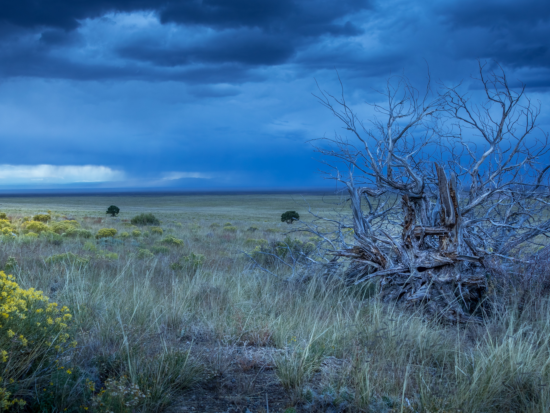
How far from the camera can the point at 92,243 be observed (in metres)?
13.3

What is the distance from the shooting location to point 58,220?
22.9 m

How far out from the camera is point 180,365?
13.9ft

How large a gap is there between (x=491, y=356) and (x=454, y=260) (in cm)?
298

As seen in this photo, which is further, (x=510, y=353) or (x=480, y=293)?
(x=480, y=293)

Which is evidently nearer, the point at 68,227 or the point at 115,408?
the point at 115,408

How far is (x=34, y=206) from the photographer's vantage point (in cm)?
5282

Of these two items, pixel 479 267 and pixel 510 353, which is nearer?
pixel 510 353

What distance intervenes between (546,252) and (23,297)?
25.8ft

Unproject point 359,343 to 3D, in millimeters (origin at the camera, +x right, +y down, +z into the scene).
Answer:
(869, 1455, 5229)

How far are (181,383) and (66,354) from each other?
1.07 m

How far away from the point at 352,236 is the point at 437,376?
16.9 feet

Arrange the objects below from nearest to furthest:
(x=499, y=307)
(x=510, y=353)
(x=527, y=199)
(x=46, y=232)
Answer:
(x=510, y=353) → (x=499, y=307) → (x=527, y=199) → (x=46, y=232)

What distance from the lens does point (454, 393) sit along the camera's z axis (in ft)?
13.1

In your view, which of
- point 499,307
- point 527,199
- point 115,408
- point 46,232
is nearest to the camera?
point 115,408

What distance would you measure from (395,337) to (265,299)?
231 cm

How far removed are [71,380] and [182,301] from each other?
9.03 feet

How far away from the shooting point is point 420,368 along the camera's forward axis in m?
4.59

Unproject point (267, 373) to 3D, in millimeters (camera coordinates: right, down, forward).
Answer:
(-92, 1623, 4694)

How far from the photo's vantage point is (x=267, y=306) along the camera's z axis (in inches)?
267

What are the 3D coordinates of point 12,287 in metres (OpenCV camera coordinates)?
(-2.23, 0.69, 3.88)

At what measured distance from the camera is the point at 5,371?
11.1ft

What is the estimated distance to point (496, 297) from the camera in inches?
281
